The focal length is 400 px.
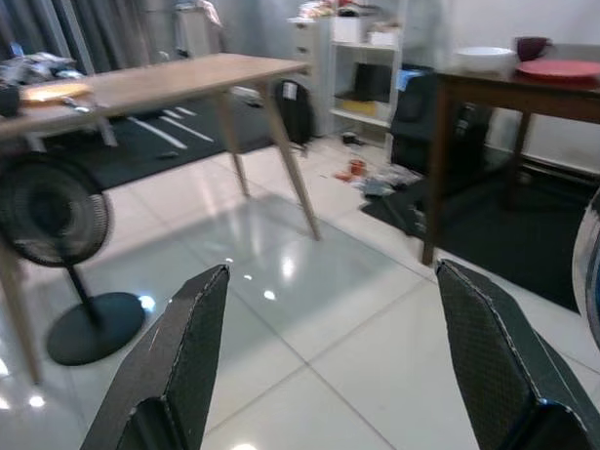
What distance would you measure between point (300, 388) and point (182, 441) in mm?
1064

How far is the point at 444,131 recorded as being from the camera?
46.73 inches

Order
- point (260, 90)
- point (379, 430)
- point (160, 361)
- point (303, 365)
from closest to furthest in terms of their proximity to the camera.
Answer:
1. point (160, 361)
2. point (379, 430)
3. point (303, 365)
4. point (260, 90)

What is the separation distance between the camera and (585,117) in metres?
0.935

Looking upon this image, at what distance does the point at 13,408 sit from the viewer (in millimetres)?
1089

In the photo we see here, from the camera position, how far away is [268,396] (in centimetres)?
104.7

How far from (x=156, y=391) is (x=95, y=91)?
1297 mm

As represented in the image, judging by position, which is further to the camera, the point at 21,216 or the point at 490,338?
the point at 21,216

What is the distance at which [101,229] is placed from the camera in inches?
45.40

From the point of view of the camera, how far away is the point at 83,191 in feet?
3.697

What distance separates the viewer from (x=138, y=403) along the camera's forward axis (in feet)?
0.212

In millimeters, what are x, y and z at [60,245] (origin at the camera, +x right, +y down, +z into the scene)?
(-647, 55, 1065)

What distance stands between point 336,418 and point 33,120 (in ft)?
3.279

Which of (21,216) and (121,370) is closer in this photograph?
(121,370)

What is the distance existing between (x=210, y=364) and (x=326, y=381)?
106.0 centimetres

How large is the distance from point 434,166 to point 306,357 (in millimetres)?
705

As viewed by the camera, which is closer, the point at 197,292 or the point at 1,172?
the point at 197,292

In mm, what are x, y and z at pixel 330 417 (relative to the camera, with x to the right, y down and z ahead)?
(74, 474, 982)

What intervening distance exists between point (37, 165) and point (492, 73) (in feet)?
4.143

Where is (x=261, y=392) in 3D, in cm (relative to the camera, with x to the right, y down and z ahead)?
(-10.2, 44.6, 105.8)

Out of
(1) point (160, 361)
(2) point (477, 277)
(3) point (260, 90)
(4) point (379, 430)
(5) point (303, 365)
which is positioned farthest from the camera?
(3) point (260, 90)

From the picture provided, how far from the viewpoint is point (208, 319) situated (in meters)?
0.090

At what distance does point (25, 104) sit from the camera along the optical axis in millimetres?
1034
